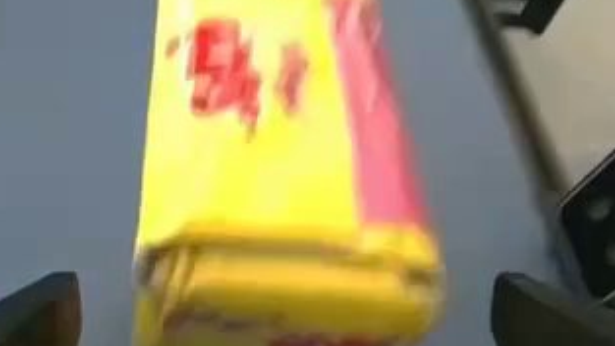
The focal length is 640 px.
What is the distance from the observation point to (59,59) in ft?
0.864

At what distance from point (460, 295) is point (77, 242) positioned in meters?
0.134

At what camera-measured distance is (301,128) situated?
0.294 ft

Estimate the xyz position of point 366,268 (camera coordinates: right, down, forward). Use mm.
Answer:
(7, 12, 80)

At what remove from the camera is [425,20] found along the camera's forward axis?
0.339 m

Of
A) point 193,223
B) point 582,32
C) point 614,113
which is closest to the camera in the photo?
point 193,223

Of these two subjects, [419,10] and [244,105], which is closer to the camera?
[244,105]

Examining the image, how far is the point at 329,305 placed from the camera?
7.9 cm

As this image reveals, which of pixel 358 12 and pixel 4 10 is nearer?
pixel 358 12

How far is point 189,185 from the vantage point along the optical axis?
78mm

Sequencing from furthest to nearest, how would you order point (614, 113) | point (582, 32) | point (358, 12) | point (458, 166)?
point (582, 32) > point (614, 113) > point (458, 166) > point (358, 12)

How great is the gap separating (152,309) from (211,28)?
46mm

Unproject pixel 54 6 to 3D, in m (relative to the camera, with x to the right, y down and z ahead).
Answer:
(-0.117, -0.077, 0.284)

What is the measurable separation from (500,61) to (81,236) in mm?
222

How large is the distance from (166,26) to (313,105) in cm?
2.8

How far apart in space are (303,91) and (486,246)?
0.563 ft

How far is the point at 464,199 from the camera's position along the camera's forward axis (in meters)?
0.262

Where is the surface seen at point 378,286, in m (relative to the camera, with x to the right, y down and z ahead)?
(0.008, 0.014, 0.080)

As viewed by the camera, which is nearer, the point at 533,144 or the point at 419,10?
the point at 533,144

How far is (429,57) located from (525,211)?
9.4cm

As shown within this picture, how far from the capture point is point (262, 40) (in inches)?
3.97

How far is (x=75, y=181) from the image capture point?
22.5 centimetres

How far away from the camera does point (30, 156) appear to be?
22.7cm
